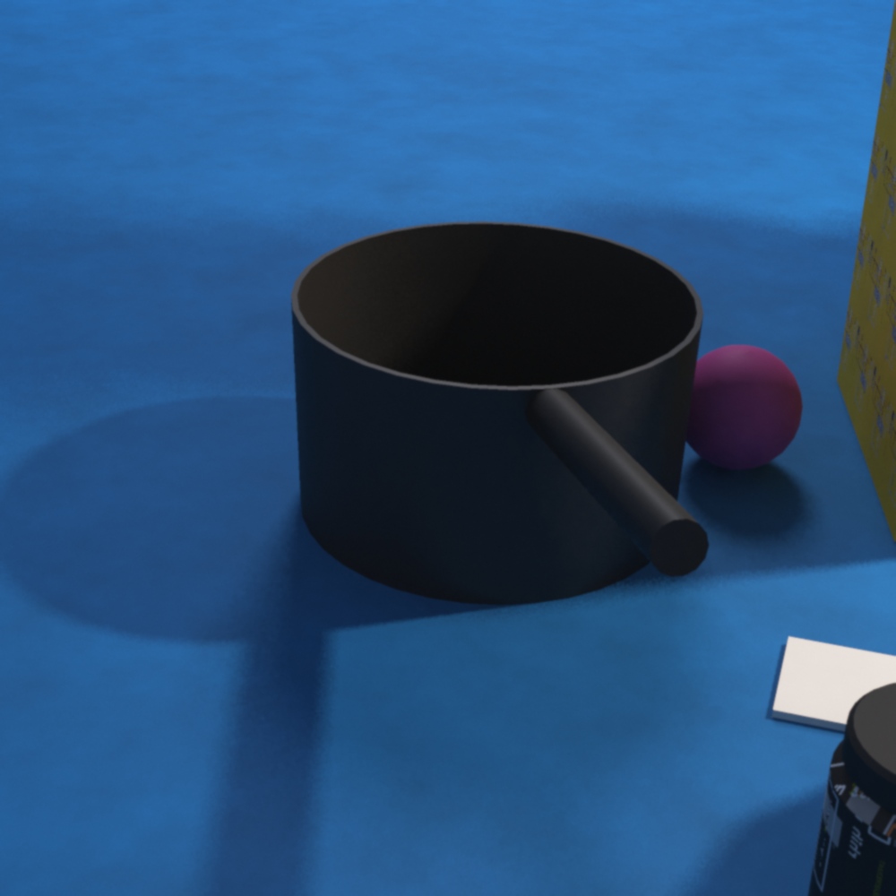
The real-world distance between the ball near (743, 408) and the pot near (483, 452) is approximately 183 mm.
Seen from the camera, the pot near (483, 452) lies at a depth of 765 mm.
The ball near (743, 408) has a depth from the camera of 886 mm.
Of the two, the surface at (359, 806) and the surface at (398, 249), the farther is the surface at (398, 249).
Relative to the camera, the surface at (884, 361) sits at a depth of 903 mm.
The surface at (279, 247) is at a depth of 1184 mm.
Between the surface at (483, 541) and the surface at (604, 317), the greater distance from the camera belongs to the surface at (604, 317).
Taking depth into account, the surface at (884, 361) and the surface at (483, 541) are 258 mm apart.
